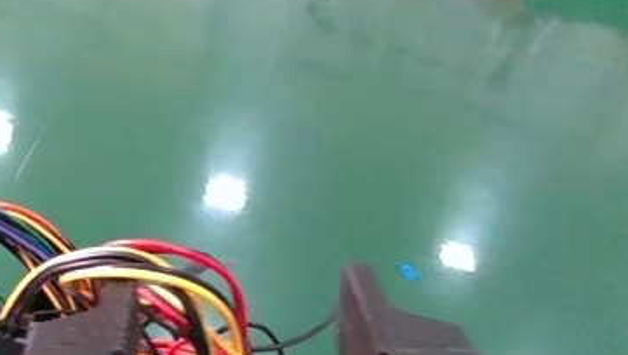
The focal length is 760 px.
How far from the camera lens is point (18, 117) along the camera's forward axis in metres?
2.323

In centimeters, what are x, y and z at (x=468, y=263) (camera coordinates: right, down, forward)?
(45.1, 26.1, 233.7)

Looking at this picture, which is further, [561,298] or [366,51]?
[366,51]

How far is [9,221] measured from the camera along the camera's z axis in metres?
0.305

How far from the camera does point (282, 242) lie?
7.147 ft

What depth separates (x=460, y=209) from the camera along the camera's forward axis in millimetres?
2578

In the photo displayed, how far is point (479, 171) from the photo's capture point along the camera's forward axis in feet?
9.247

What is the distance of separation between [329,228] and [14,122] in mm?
1030

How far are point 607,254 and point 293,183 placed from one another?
102.8 cm

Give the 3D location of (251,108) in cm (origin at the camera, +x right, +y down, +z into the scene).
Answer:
(-23.2, -24.3, 278.8)

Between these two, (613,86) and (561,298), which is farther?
(613,86)

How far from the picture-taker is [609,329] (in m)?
2.241

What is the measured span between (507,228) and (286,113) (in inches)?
33.91

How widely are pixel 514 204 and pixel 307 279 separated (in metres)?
0.938

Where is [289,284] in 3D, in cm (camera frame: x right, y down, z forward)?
(-6.7, 28.6, 202.8)

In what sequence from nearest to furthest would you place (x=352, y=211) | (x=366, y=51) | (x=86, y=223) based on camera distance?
(x=86, y=223) < (x=352, y=211) < (x=366, y=51)

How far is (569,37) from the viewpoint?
426.9cm

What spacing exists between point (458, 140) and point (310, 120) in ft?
1.881

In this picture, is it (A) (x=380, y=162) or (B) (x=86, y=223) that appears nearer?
(B) (x=86, y=223)

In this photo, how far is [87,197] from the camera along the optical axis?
2.087 meters

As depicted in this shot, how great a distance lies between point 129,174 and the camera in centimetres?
223.9

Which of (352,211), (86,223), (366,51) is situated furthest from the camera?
(366,51)

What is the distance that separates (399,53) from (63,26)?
1474mm
